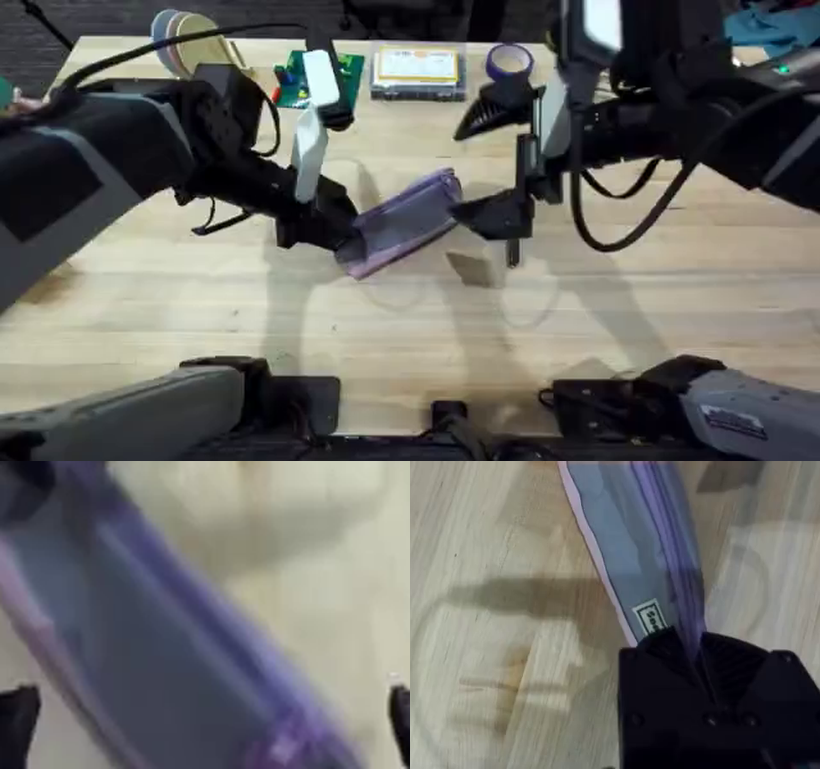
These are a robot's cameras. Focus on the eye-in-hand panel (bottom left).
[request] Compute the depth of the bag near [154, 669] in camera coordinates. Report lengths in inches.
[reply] Its depth is about 11.8 inches.
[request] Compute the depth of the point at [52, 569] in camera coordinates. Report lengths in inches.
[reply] Its depth is about 13.0 inches.
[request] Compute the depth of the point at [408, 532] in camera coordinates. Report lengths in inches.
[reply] Its depth is about 16.7 inches.
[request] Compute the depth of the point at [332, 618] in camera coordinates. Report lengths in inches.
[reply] Its depth is about 15.7 inches.
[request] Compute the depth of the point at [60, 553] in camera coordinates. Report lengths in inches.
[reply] Its depth is about 12.8 inches.
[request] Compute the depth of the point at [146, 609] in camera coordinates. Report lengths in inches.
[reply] Its depth is about 11.5 inches.
